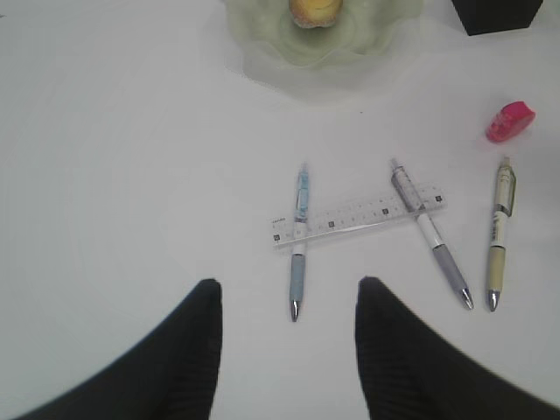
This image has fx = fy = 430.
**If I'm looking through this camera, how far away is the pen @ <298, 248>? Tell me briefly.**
Around 14.7 inches.

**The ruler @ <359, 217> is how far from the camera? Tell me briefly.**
Roughly 15.1 inches.

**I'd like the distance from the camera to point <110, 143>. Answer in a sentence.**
It's roughly 17.6 inches from the lens.

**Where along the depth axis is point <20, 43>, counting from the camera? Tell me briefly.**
Estimated at 20.6 inches.

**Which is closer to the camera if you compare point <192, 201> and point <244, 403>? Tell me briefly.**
Looks like point <244, 403>.

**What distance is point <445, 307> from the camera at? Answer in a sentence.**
The depth is 13.9 inches.

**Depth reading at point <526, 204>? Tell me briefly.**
15.5 inches or so.

